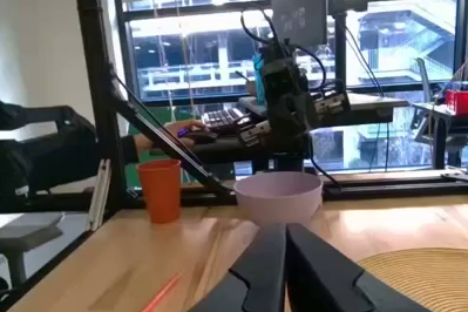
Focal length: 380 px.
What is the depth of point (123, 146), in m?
0.762
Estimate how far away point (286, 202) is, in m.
0.587
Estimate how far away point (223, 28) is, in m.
3.147
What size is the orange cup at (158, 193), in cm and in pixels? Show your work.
Real span ≈ 11.9 cm
Edges: (158, 160), (158, 223)
Span in pixels = 223 − 160 = 63 px
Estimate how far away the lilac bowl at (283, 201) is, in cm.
61.7
